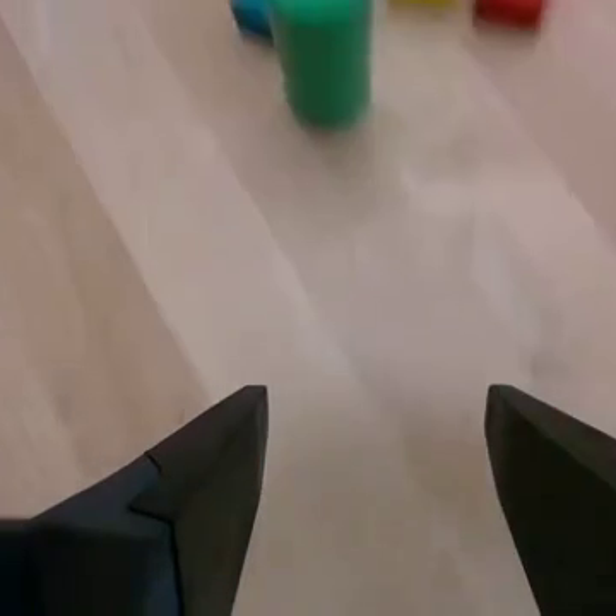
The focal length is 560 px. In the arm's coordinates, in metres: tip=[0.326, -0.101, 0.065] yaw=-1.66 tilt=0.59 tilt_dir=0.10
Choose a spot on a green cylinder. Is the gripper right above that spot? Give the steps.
Green cylinder: at (322, 55)
Going straight down, the gripper lands at: (386, 415)
Offset right in the image ≈ -0.015 m
Offset up in the image ≈ 0.097 m
Image right, in the arm's axes = (cos(yaw), sin(yaw)) = (cos(-1.66), sin(-1.66)) = (-0.089, -0.996)
Image up, in the arm's axes = (-sin(yaw), cos(yaw)) = (0.996, -0.089)
Move = offset right * image right + offset up * image up = -0.015 * (-0.089, -0.996) + 0.097 * (0.996, -0.089) = (0.098, 0.006) m
Goal = tip + move = (0.326, -0.101) + (0.098, 0.006) = (0.424, -0.095) m
Length of the move = sqrt(0.098^2 + 0.006^2) = 0.098 m
Lined up (within 0.02 m)? 0.098 >= 0.02, so no
